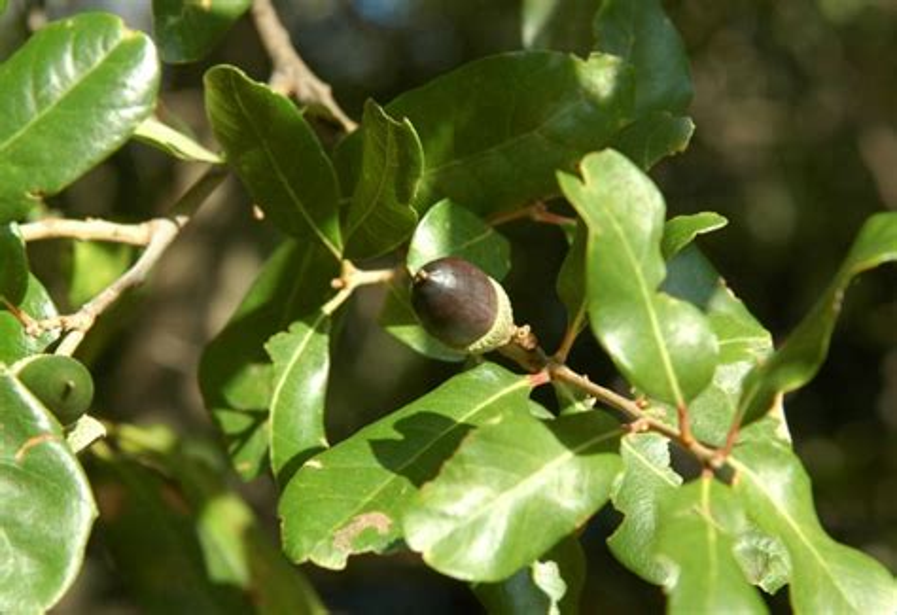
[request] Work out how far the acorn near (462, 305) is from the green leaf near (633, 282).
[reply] 0.033 metres
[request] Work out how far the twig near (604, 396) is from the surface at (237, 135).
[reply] 0.081 metres
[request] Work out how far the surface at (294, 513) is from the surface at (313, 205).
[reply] 0.071 metres
